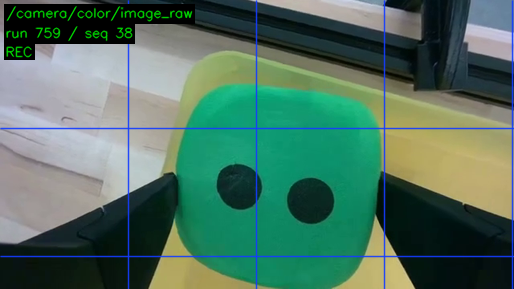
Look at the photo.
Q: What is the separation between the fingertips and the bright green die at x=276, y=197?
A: 1.2 cm
